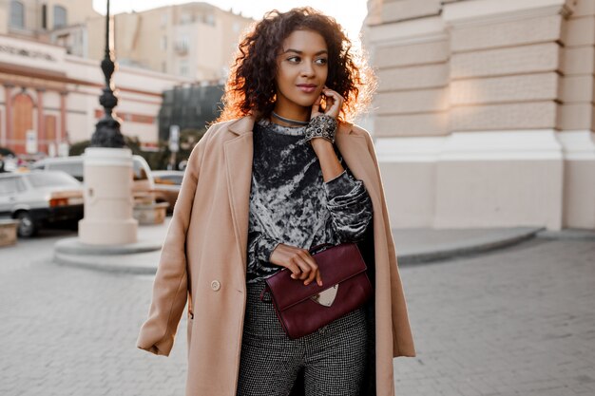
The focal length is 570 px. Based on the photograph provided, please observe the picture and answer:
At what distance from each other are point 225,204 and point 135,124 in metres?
53.1

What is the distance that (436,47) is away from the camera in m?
11.9

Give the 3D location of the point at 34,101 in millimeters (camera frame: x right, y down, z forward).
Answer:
(-21067, -7772, 46031)

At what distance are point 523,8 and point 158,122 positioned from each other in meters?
47.0

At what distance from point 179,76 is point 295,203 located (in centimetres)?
5722

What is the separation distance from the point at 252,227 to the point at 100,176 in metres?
8.65

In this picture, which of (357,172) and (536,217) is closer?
(357,172)

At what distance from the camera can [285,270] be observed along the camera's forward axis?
5.96 ft

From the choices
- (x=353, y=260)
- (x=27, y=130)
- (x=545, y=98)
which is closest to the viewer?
(x=353, y=260)

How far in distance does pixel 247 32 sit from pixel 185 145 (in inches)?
1418

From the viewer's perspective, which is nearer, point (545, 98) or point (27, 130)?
point (545, 98)

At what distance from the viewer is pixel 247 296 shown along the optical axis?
1939mm

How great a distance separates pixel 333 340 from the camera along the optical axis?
6.31 feet

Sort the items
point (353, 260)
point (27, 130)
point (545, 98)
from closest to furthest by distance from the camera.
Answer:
point (353, 260)
point (545, 98)
point (27, 130)

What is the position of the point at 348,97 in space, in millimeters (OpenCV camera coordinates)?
(198, -392, 2234)

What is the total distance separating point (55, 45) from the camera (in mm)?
46750

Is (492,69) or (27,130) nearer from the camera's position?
(492,69)

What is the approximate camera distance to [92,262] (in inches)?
343

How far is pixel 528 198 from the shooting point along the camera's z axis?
10.2 metres

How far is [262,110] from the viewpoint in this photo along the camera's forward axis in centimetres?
209

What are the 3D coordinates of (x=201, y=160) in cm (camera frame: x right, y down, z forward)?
(-34, -13, 203)

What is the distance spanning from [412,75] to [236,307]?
434 inches

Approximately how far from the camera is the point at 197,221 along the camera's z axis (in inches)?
78.9
